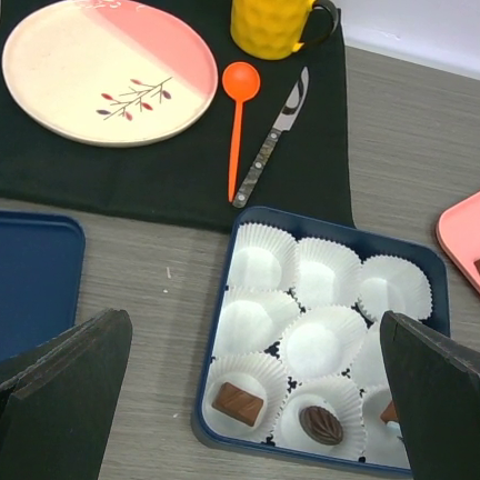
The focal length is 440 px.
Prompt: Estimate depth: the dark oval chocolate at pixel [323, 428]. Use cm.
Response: 32.6

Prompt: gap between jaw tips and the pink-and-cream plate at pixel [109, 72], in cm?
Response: 39.6

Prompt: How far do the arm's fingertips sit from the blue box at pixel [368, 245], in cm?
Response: 25.6

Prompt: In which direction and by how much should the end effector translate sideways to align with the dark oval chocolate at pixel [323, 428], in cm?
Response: right 4.8

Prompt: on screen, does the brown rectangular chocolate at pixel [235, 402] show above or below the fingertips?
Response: Below.

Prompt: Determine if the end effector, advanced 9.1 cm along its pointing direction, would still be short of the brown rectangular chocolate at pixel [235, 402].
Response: No.

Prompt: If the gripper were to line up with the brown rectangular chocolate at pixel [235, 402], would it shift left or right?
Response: left

